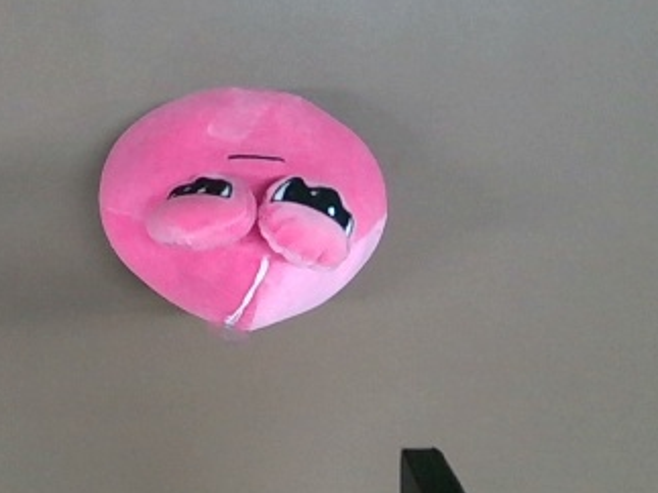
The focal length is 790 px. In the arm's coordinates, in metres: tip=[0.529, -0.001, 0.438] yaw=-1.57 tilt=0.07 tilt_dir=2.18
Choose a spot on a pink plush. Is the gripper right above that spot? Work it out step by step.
Pink plush: at (241, 200)
Where the gripper would land: (225, 213)
Offset right in the picture ≈ 0.009 m
Offset up in the picture ≈ 0.006 m
Picture right, in the arm's axes = (cos(yaw), sin(yaw)) = (cos(-1.57), sin(-1.57)) = (0.001, -1.000)
Picture up, in the arm's axes = (-sin(yaw), cos(yaw)) = (1.000, 0.001)
Move = offset right · picture right + offset up · picture up = 0.009 · (0.001, -1.000) + 0.006 · (1.000, 0.001) = (0.006, -0.009) m
Goal = tip + move = (0.529, -0.001) + (0.006, -0.009) = (0.535, -0.010) m
Distance to move = √(0.006² + (-0.009)²) = 0.011 m
Lined up (within 0.02 m)? 0.011 < 0.02, so yes
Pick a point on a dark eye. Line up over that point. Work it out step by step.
Dark eye: at (294, 190)
Where the gripper would land: (225, 213)
Offset right in the picture ≈ 0.038 m
Offset up in the picture ≈ 0.008 m
Picture right, in the arm's axes = (cos(yaw), sin(yaw)) = (cos(-1.57), sin(-1.57)) = (0.001, -1.000)
Picture up, in the arm's axes = (-sin(yaw), cos(yaw)) = (1.000, 0.001)
Move = offset right · picture right + offset up · picture up = 0.038 · (0.001, -1.000) + 0.008 · (1.000, 0.001) = (0.008, -0.038) m
Goal = tip + move = (0.529, -0.001) + (0.008, -0.038) = (0.537, -0.039) m
Distance to move = √(0.008² + (-0.038)²) = 0.039 m
Lined up before the move (within 0.02 m)? 0.039 ≥ 0.02, so no
